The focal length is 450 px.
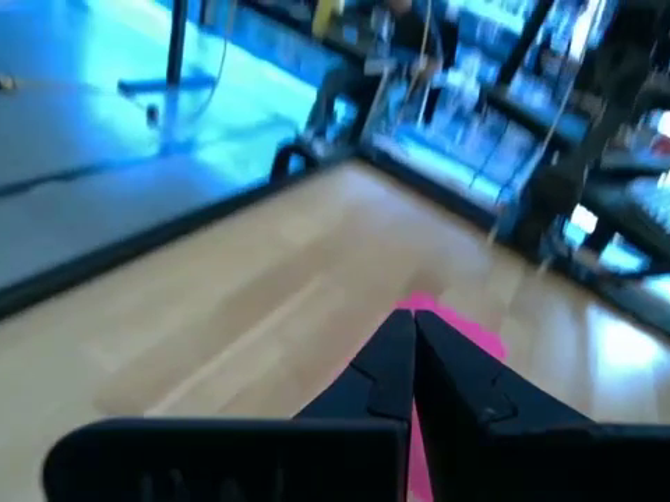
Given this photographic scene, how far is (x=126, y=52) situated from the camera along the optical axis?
3.24 m

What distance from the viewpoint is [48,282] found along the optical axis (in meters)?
0.43

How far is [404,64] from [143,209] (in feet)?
5.00

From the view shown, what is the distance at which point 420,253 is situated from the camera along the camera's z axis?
698 mm

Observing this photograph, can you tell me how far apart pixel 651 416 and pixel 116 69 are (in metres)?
3.30

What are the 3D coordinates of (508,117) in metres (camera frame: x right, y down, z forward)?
(0.492, -0.377, 1.243)

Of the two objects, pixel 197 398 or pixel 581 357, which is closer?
pixel 197 398

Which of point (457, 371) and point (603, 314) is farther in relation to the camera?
point (603, 314)

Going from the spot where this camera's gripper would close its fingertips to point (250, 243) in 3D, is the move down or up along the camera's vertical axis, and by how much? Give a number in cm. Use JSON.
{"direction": "up", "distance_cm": 3.0}

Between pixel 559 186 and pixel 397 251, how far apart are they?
31.5 centimetres

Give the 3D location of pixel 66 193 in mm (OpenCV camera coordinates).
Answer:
(-1101, -238, 1945)

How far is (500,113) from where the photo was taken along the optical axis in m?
1.27

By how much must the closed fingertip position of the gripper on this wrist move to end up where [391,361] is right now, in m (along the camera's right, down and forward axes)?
(-0.009, -0.002, -0.032)

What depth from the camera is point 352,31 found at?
6.512 ft

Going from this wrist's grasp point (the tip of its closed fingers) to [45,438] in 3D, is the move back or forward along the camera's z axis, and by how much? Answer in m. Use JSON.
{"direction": "forward", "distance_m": 0.228}

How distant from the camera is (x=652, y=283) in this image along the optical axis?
0.84m

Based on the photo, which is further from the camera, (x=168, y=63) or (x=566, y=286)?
(x=168, y=63)

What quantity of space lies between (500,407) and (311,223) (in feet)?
2.01

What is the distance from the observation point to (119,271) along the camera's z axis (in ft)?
1.58

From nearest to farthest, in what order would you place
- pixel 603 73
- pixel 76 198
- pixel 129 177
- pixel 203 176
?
1. pixel 603 73
2. pixel 76 198
3. pixel 129 177
4. pixel 203 176

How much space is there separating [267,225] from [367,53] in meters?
1.59

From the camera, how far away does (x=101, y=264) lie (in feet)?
1.55

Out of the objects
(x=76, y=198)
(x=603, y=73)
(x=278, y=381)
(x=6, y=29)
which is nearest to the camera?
(x=278, y=381)

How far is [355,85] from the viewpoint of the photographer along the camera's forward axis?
2.42 m

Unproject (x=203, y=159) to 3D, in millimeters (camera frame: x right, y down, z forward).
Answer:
(-702, -490, 2496)

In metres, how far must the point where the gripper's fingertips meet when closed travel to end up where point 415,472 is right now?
0.34

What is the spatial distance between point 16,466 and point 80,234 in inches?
65.35
